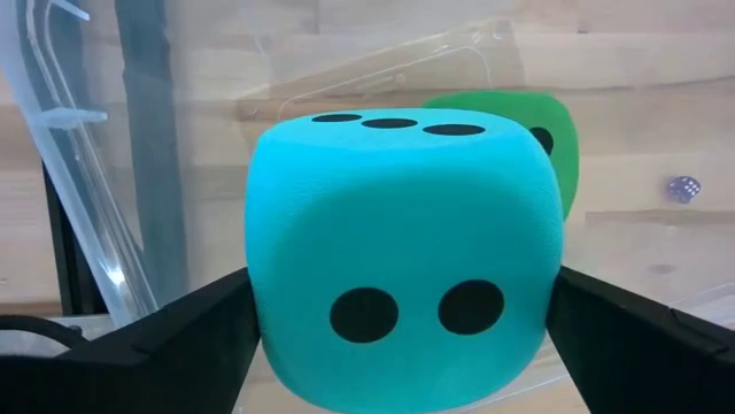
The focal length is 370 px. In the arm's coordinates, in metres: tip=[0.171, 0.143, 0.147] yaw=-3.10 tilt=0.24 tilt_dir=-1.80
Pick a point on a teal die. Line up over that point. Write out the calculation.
Teal die: pixel (404, 205)
Where the gripper would land: (405, 275)
Error right in the picture ≈ -0.005 m
Error up in the picture ≈ 0.023 m
Picture right, in the arm's axes = (cos(yaw), sin(yaw)) = (cos(-3.10), sin(-3.10)) = (-0.999, -0.042)
Picture up, in the arm's axes = (-sin(yaw), cos(yaw)) = (0.042, -0.999)
Move = error right × picture right + error up × picture up = -0.005 × (-0.999, -0.042) + 0.023 × (0.042, -0.999) = (0.006, -0.023) m
New position = tip + move = (0.171, 0.143) + (0.006, -0.023) = (0.177, 0.120) m
Length of the move = √(0.006² + (-0.023)²) = 0.024 m
Already lined up (within 0.02 m)? 0.024 ≥ 0.02, so no
